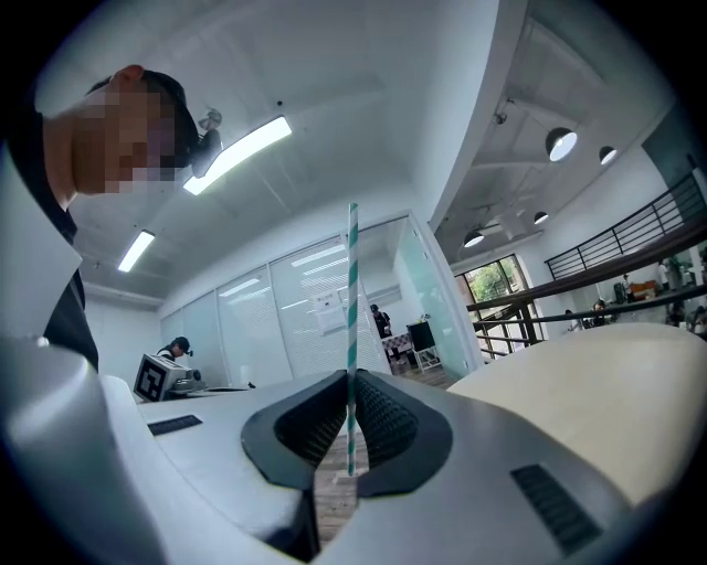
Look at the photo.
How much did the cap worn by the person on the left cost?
The photo can't show what the cap cost.

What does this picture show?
A fisheye view from a gripper holding a teal-and-white striped straw upright, with a person in a dark cap on the left and a bright room with glass partitions, ceiling lights and a railing behind.

What's the camera's distance to point (428, 181)? Answer in a sentence.
Point (428, 181) lies at roughly 5.2 ft from the camera.

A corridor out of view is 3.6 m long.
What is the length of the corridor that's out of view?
3.6 m

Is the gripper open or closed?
It is closed on a thin striped straw.

